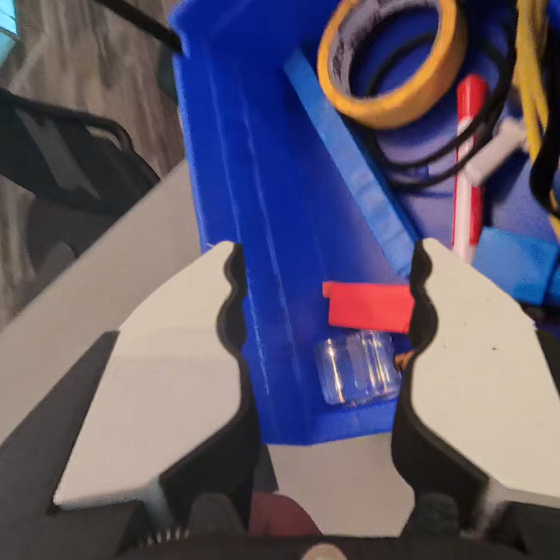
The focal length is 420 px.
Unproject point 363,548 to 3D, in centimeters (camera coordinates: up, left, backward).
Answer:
(-3.2, -1.1, -5.0)

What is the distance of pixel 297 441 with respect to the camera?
0.24 m

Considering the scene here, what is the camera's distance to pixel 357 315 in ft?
0.89

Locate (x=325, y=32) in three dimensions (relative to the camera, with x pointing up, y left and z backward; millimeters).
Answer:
(172, -35, -290)

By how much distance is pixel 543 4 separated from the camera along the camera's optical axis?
0.17 meters

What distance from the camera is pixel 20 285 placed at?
8.324 feet

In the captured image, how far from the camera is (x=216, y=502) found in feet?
0.20

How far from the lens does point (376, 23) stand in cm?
29.3

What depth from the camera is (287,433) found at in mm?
238

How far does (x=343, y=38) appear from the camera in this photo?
0.954 feet

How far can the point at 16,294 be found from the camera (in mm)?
2555
